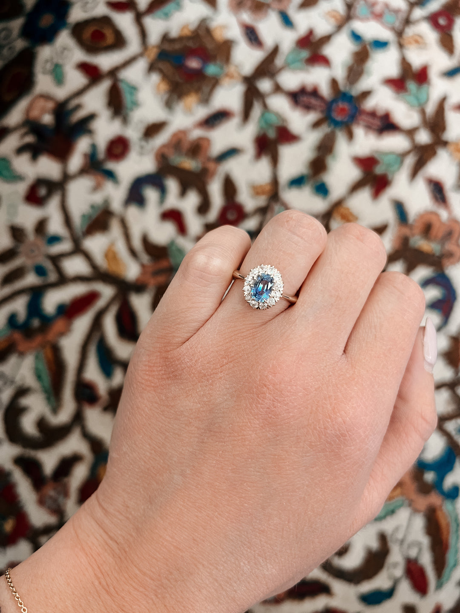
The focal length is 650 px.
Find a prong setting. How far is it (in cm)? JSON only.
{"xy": [263, 287], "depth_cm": 16.6}
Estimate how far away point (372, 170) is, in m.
0.242
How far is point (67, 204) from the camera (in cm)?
24.7
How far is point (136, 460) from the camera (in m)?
0.171
